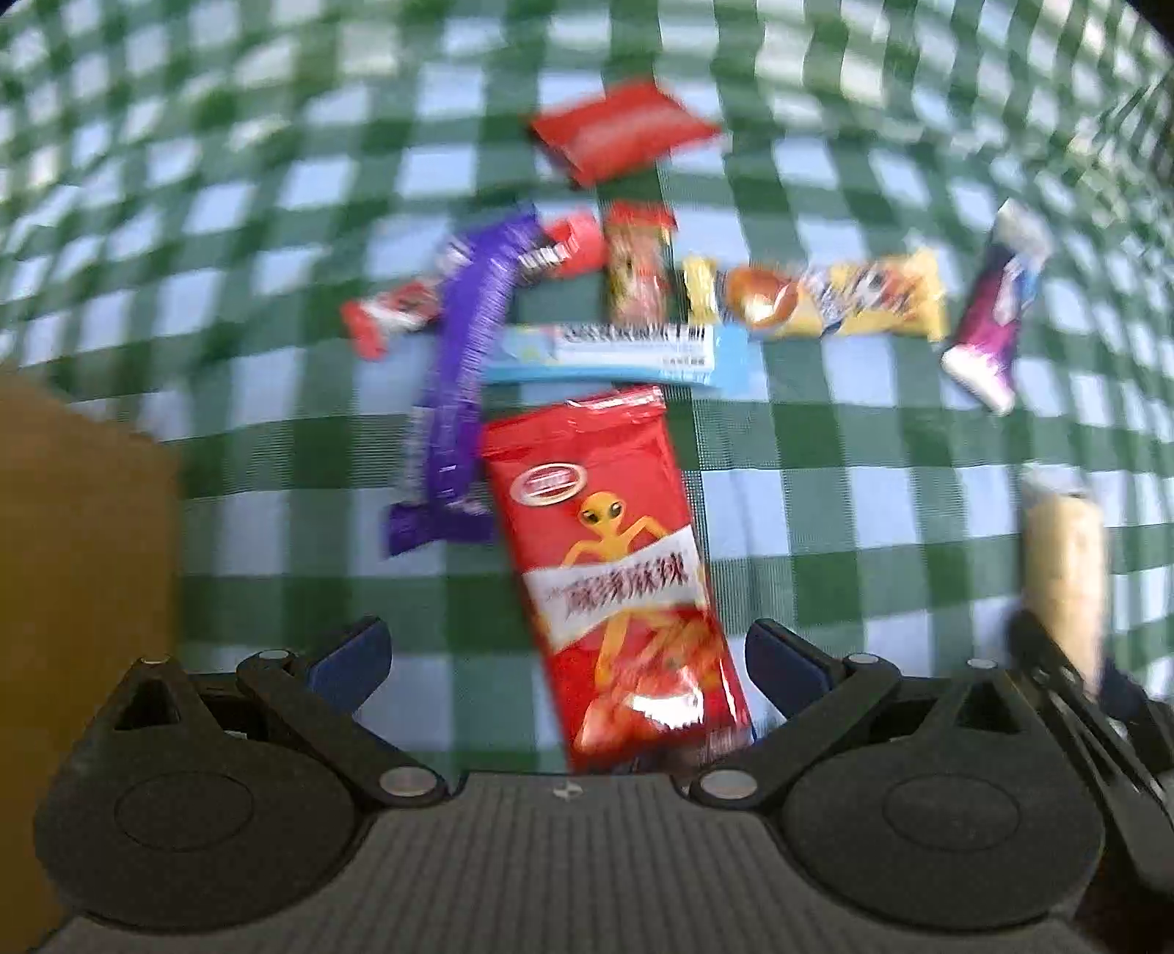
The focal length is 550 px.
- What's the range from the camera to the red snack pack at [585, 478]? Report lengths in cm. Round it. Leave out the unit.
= 17
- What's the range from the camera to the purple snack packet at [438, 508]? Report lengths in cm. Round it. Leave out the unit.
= 17
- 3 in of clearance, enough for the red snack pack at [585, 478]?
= Yes
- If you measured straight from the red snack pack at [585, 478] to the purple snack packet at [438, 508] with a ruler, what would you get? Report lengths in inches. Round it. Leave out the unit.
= 2
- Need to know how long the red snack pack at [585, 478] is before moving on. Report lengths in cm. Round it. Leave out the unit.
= 11
